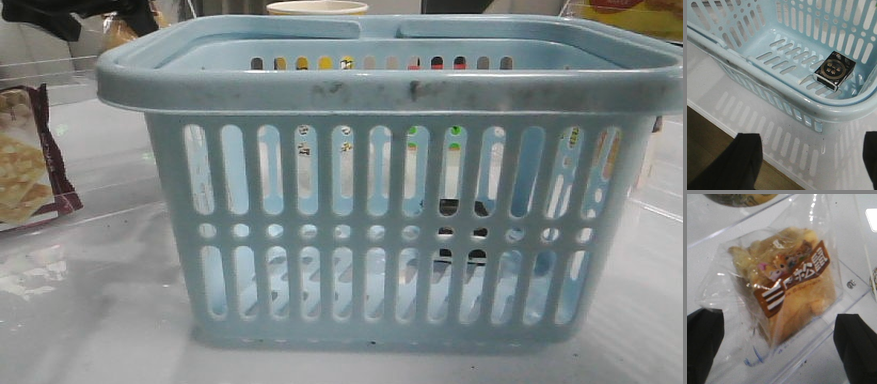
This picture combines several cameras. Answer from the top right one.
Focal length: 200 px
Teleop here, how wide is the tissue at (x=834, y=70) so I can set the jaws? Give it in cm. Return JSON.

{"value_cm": 7.4}

